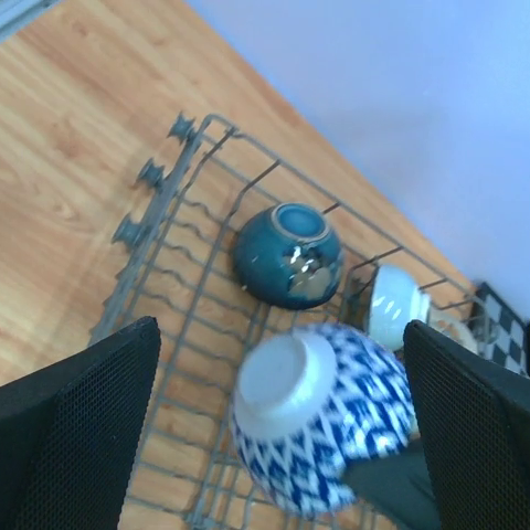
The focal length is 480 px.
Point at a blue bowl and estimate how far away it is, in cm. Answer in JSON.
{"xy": [287, 245], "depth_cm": 46.2}
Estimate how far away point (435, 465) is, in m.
0.12
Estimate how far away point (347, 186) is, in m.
0.68
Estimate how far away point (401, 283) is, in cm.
55.3
